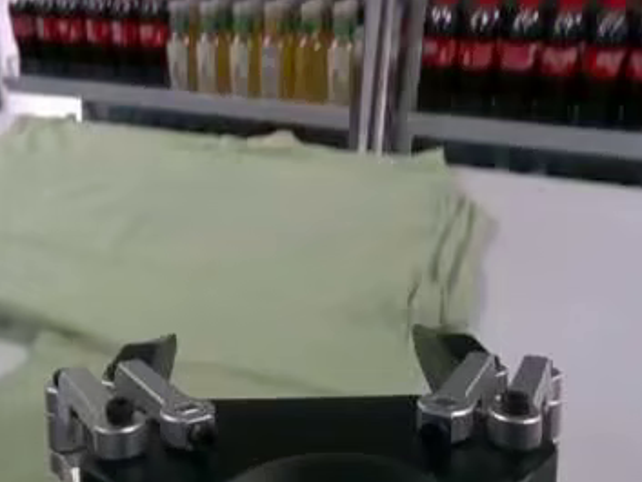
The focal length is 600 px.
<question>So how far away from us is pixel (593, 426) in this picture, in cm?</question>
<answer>31.1</answer>
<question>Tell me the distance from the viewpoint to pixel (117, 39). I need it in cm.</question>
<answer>129.4</answer>
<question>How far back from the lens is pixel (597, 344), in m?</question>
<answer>0.373</answer>
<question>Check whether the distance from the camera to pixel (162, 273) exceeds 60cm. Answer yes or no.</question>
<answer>No.</answer>
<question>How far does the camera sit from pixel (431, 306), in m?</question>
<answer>0.400</answer>
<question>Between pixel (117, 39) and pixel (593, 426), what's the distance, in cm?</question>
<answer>126.6</answer>
